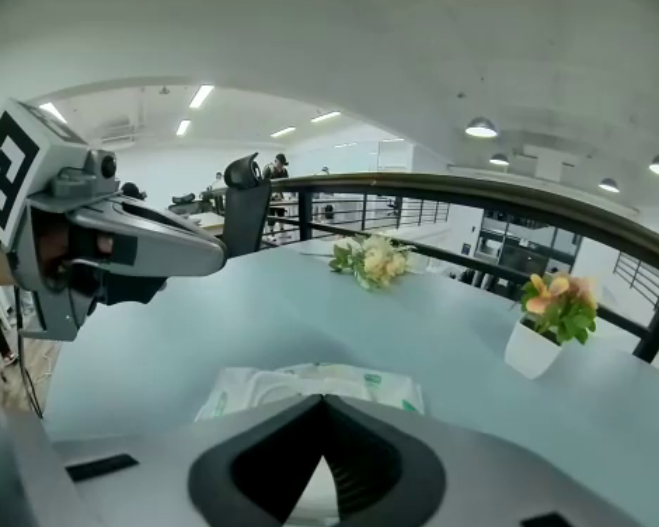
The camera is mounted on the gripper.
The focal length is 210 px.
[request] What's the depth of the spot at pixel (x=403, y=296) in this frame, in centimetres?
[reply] about 40.5 centimetres
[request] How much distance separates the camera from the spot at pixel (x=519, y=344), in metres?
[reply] about 0.207 metres
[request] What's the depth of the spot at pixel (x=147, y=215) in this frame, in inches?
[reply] about 5.5 inches
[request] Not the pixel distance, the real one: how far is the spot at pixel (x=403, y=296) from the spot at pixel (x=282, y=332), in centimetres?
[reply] about 24.8 centimetres
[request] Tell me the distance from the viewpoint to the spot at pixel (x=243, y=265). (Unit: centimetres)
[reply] about 56.1 centimetres
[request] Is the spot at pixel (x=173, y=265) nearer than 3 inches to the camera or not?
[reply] nope
